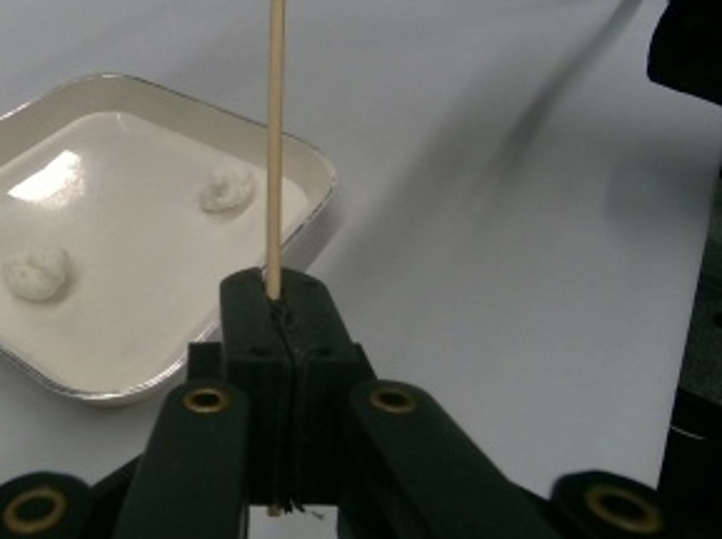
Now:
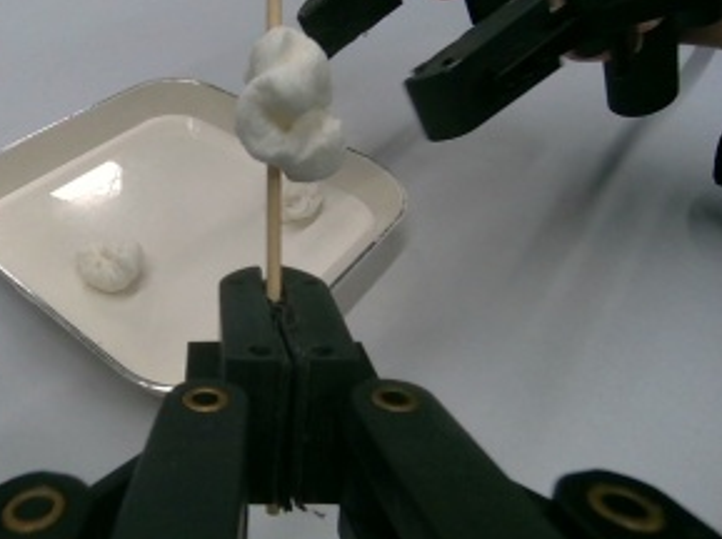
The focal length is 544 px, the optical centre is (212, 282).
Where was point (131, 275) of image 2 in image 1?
[57, 282]
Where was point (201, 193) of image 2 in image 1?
[130, 190]
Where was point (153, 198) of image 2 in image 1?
[82, 200]
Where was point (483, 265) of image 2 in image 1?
[417, 238]
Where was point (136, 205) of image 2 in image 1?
[64, 209]
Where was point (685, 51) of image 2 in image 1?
[614, 0]
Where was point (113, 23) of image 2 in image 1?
[37, 22]
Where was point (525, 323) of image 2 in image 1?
[460, 292]
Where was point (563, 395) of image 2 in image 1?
[498, 361]
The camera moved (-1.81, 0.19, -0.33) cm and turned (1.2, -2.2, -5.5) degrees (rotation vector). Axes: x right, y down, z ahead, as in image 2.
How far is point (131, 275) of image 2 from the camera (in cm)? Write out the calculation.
Match in image 1: (57, 282)
Lens distortion: small
Corrected for the turn = (57, 282) rotated by (-1.2, 2.2, 5.5) degrees = (79, 280)
Parallax in x = 79 - 131 = -52 px
Pixels from centre = 79 - 212 = -133 px
Depth = (focal length · move right - pixels from centre · move ahead) / parallax = (544 · (-1.81) - (-133) · (-0.33)) / (-52) = (-984.64 - 43.89) / (-52) = -1028.53 / (-52) = 19.8 cm
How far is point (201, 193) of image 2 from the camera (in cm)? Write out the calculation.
Match in image 1: (130, 190)
Lens distortion: small
Corrected for the turn = (130, 190) rotated by (-1.2, 2.2, 5.5) degrees = (160, 196)
Parallax in x = 160 - 201 = -41 px
Pixels from centre = 160 - 212 = -52 px
Depth = (focal length · move right - pixels from centre · move ahead) / parallax = (544 · (-1.81) - (-52) · (-0.33)) / (-41) = (-984.64 - 17.16) / (-41) = -1001.8 / (-41) = 24.4 cm
